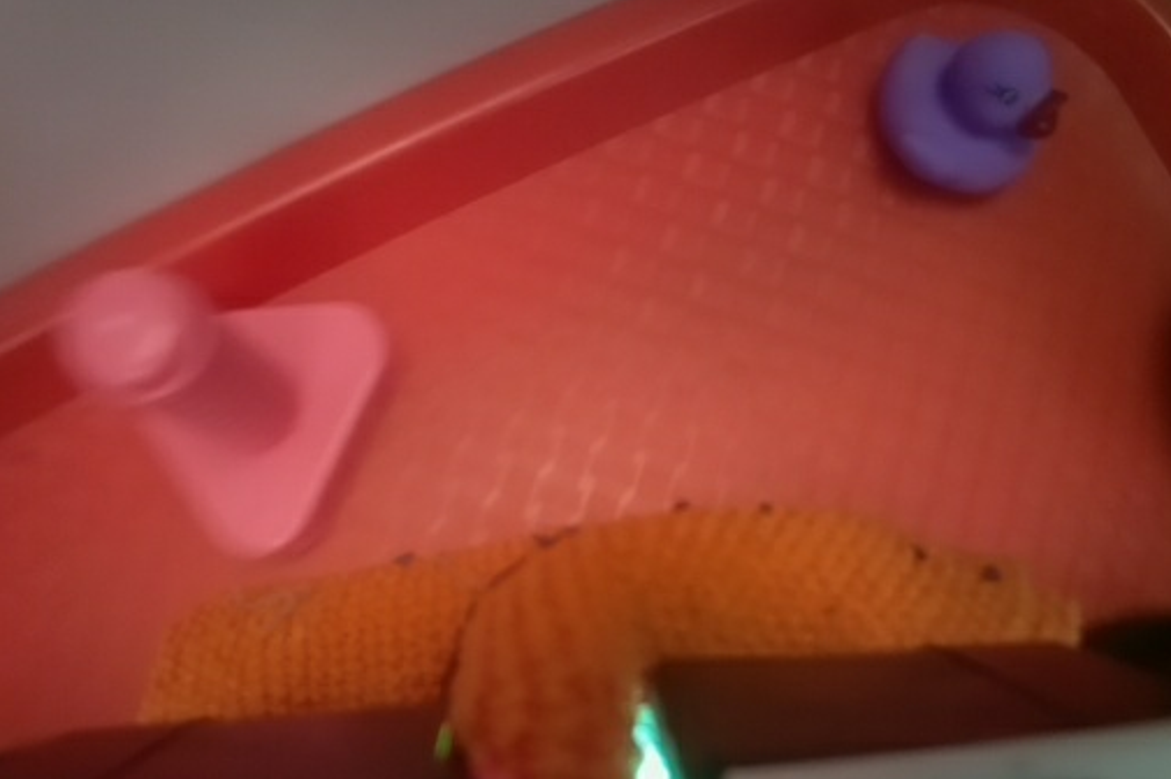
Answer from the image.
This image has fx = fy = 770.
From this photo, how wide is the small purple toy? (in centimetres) 3.2cm
